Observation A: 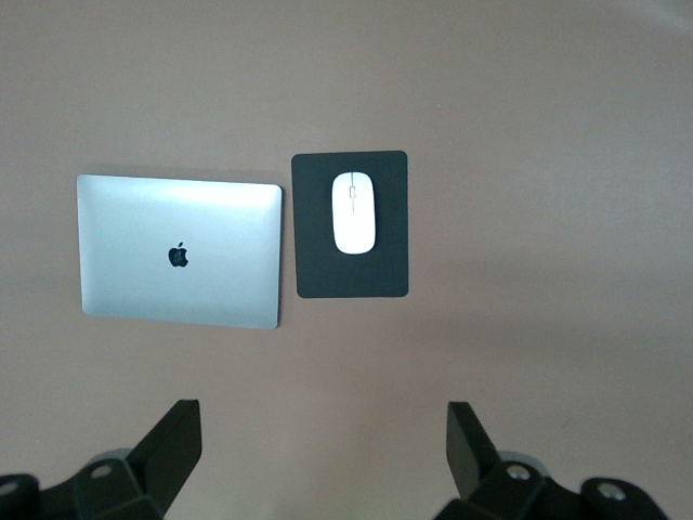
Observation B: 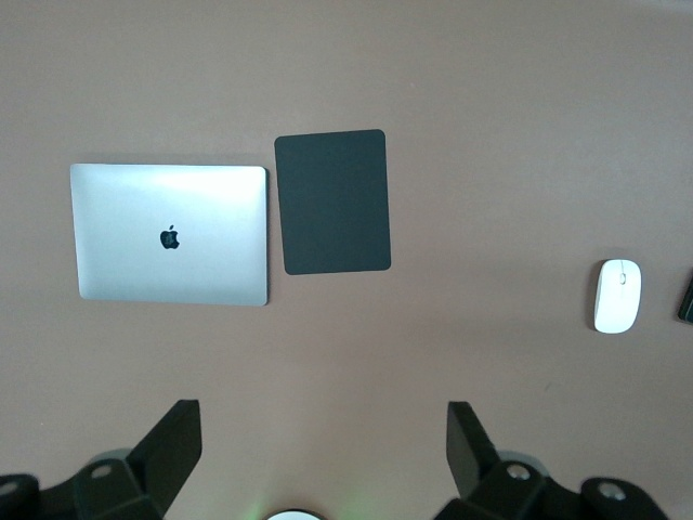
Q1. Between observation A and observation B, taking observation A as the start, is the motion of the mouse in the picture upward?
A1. No.

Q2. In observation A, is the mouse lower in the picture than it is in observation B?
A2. No.

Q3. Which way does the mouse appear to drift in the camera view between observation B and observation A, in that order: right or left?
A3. Left.

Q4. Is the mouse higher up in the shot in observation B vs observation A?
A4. No.

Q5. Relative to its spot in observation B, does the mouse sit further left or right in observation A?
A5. Left.

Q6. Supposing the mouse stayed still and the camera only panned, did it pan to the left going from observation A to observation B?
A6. Yes.

